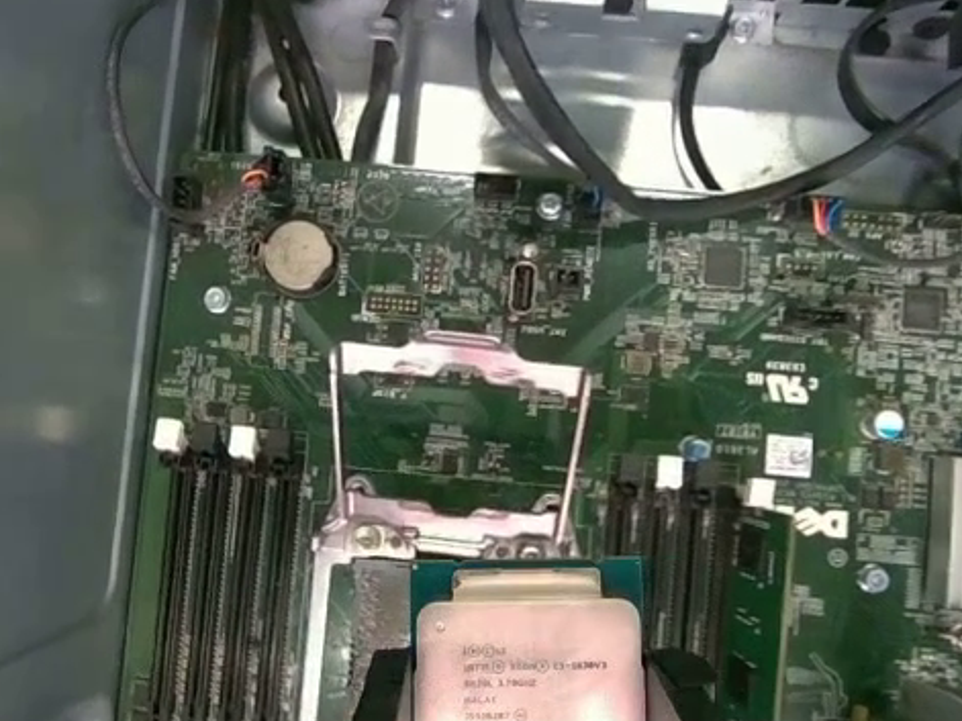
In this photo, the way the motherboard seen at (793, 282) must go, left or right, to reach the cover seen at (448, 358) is left.
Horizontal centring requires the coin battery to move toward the right.
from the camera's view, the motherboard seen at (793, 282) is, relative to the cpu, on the right.
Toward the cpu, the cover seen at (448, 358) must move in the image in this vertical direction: down.
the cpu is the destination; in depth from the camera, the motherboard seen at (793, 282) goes closer
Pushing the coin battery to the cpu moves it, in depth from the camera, closer
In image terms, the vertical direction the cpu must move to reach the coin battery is up.
